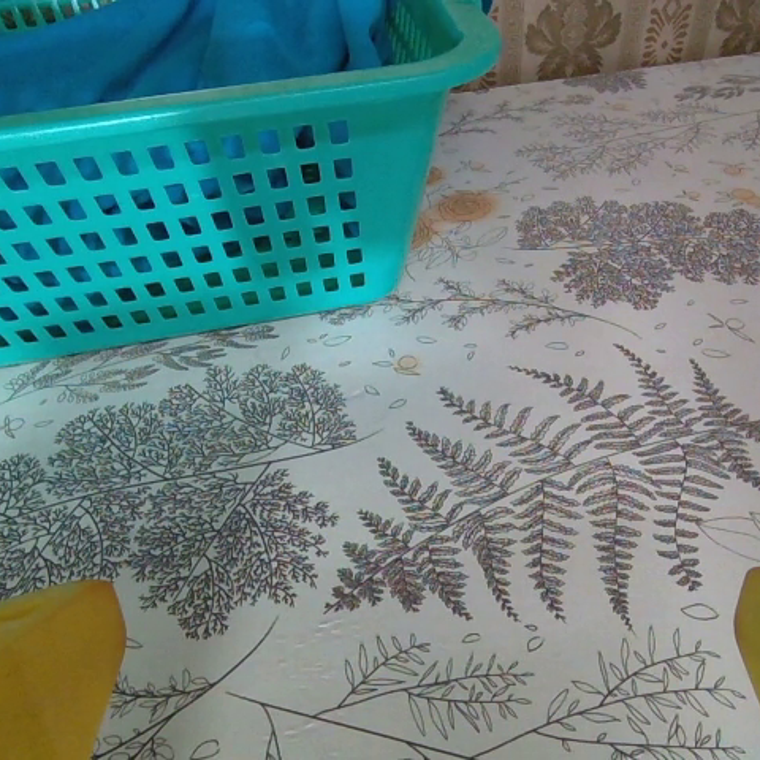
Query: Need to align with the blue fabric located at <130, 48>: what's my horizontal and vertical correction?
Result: Left 131 millimetres, up 87 millimetres.
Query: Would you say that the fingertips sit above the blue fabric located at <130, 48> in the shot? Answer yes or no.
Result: No.
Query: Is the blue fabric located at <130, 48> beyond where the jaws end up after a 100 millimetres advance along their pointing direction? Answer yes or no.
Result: Yes.
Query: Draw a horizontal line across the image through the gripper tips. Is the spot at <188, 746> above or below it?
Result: Below.
